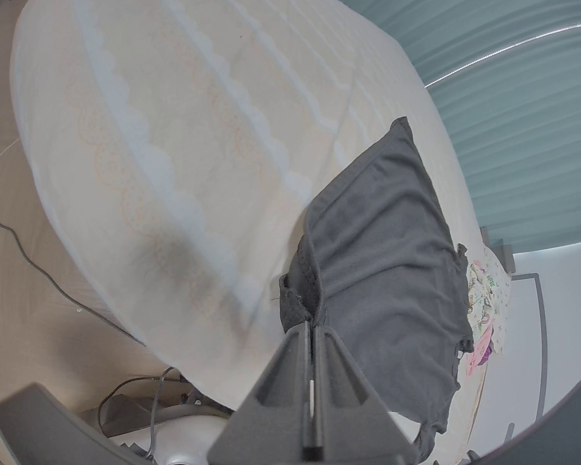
<question>Depth to point 209,96, please. Tell me briefly.</question>
<answer>Roughly 114 mm.</answer>
<question>Relative to the camera, is point 152,145 farther off than point 399,343? Answer yes or no.</question>
<answer>no</answer>
<question>How far from the camera would you say point 205,308 is? Tell me briefly.</question>
<answer>I'd say 104 mm.</answer>
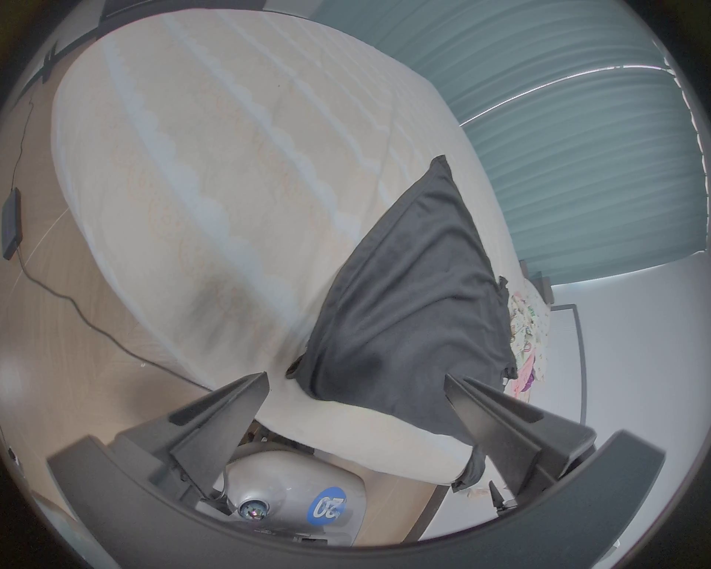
<question>Depth to point 318,145, please. Tell me briefly.</question>
<answer>Roughly 139 mm.</answer>
<question>Relative to the camera, is point 347,263 farther off than point 461,357? Answer yes or no.</question>
<answer>no</answer>
<question>How far from the camera would you say point 346,257 is? Tell me briefly.</question>
<answer>I'd say 141 mm.</answer>
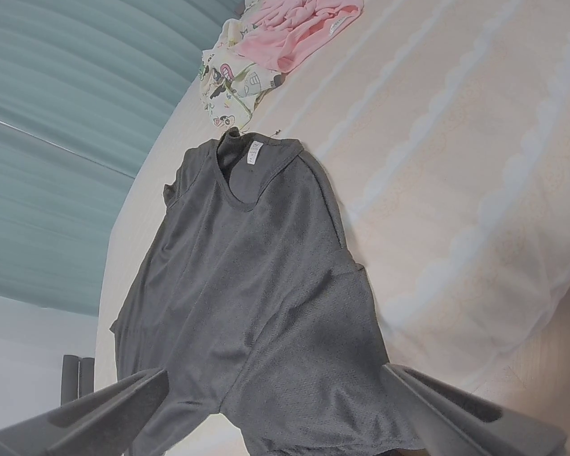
<question>Depth to point 378,287, please. Tell me briefly.</question>
<answer>Roughly 141 mm.</answer>
<question>Relative to the camera, is point 210,178 farther off than point 86,146? Answer yes or no.</question>
<answer>no</answer>
<question>How far from the camera would you say point 233,142 is? Tell me briefly.</question>
<answer>I'd say 297 mm.</answer>
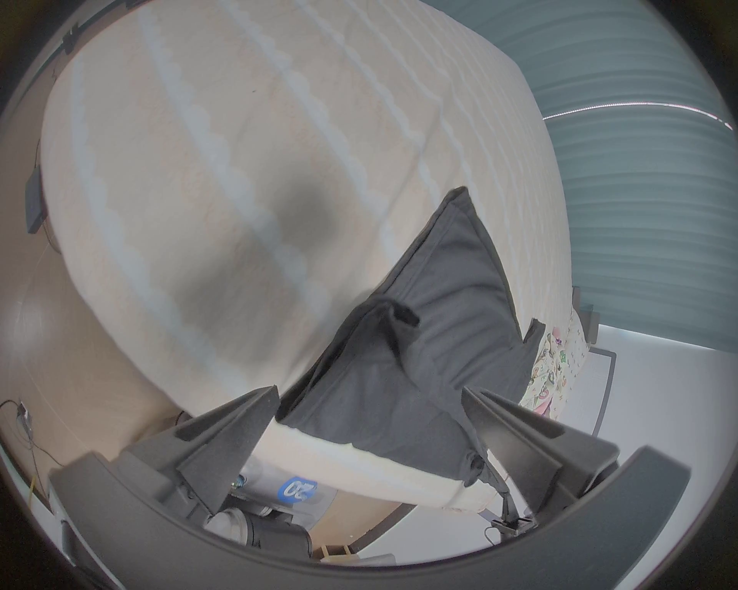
<question>Depth to point 429,193, please. Tell me briefly.</question>
<answer>Roughly 173 mm.</answer>
<question>Relative to the camera, is point 442,333 farther off than point 244,423? Answer yes or no.</question>
<answer>yes</answer>
<question>How far from the camera would you say point 266,210 is? Tell me briefly.</question>
<answer>I'd say 106 mm.</answer>
